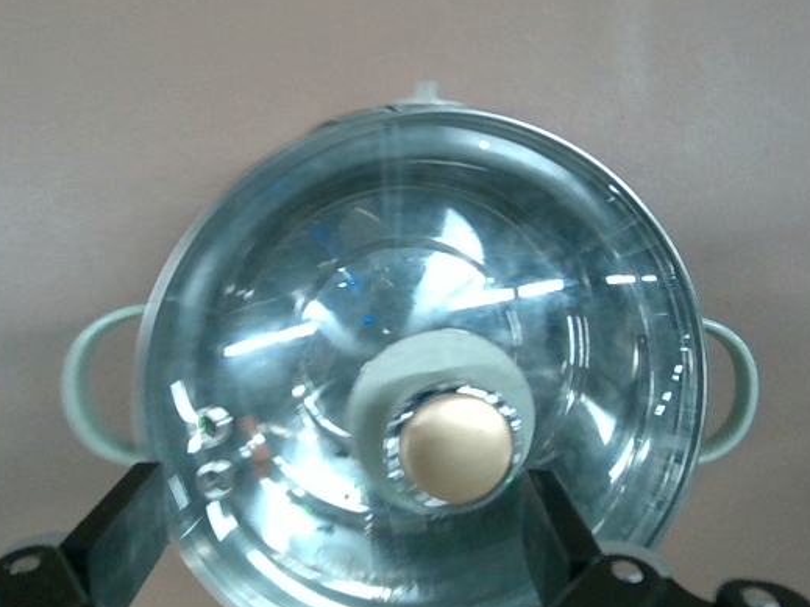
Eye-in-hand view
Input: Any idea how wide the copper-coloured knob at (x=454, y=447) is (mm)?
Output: around 38 millimeters
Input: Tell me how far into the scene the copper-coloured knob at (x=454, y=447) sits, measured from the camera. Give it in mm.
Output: around 193 millimeters
